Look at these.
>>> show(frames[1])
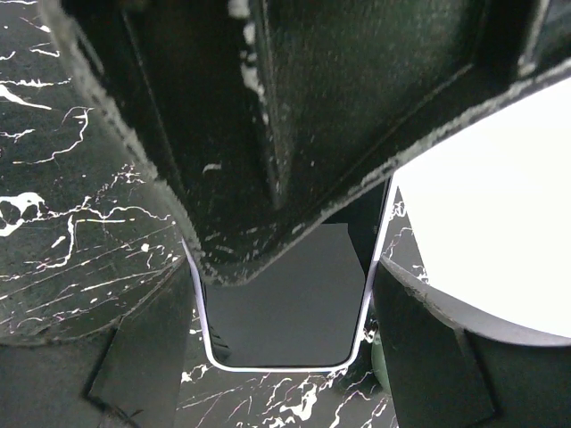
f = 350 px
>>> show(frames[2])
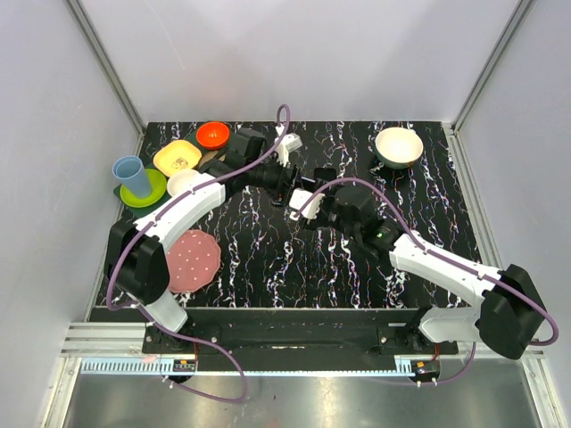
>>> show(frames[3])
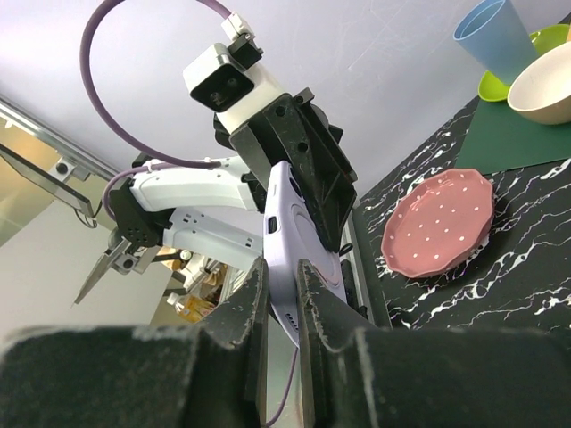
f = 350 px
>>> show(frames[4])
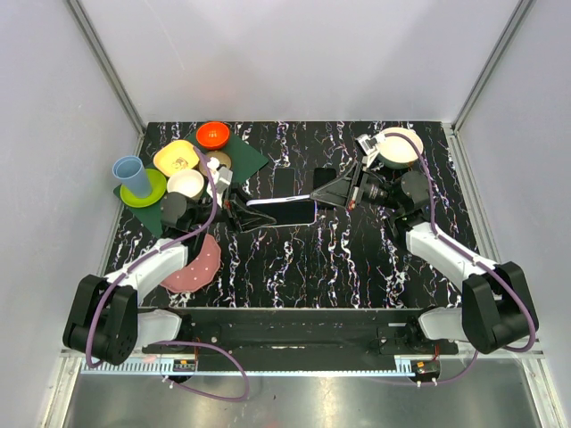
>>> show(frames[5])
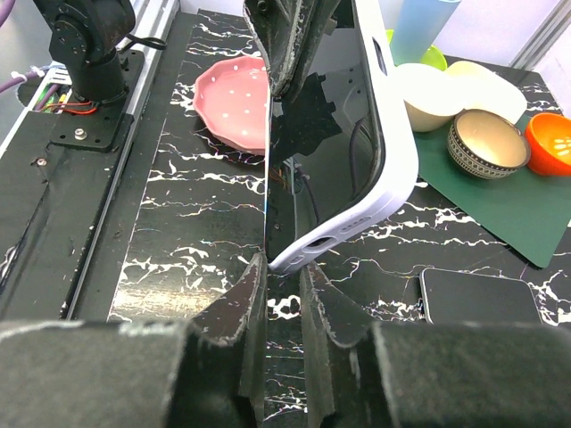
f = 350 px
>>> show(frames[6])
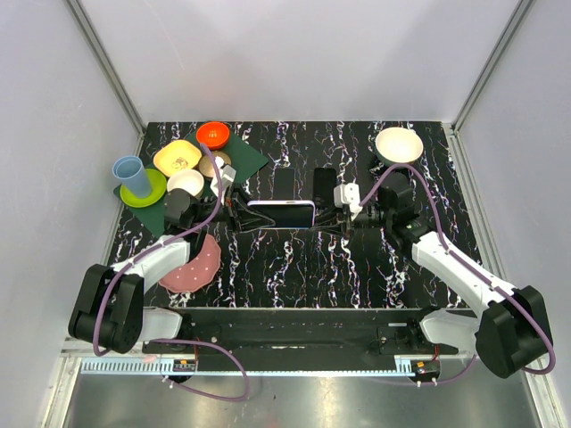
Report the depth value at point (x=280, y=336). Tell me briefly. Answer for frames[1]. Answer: Somewhere near 16.5 cm.
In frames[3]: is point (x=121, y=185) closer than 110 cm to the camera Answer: yes
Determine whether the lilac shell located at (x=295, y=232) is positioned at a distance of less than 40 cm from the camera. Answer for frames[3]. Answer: yes
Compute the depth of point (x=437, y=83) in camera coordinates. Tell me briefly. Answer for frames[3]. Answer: Maybe 70.5 cm.
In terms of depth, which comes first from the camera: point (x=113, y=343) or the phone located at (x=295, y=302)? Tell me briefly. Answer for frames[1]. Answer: Looks like point (x=113, y=343).
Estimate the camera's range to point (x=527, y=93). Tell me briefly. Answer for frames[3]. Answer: Close to 48.8 cm.
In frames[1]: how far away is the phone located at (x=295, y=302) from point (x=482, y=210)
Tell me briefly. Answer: My estimate is 49.8 cm.
